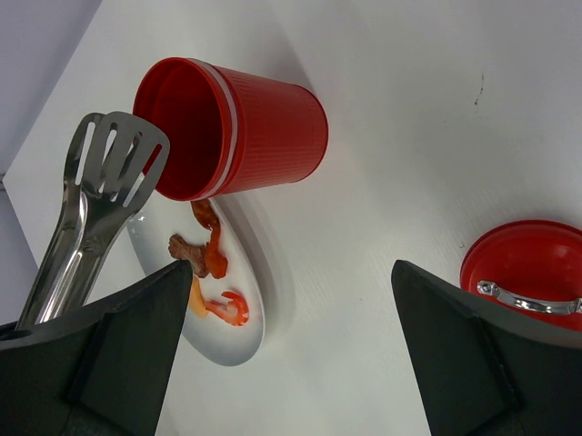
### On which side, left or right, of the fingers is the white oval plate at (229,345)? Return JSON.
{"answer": "left"}

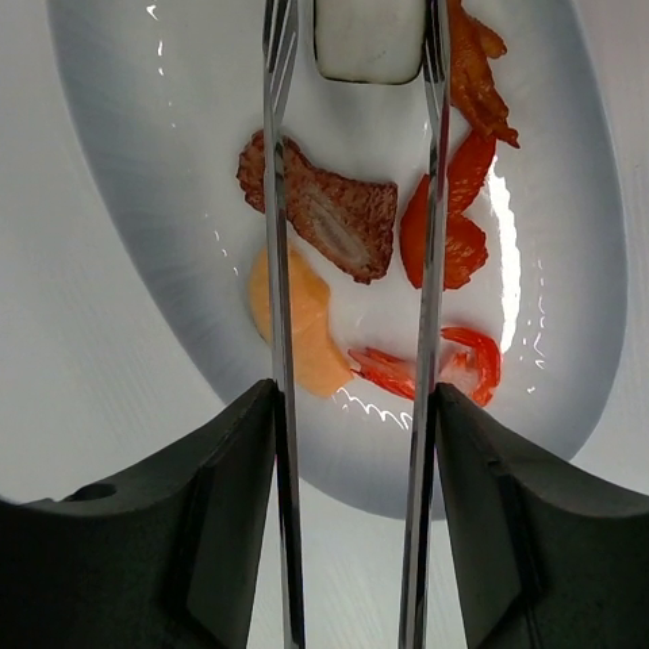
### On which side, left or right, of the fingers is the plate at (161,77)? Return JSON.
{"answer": "left"}

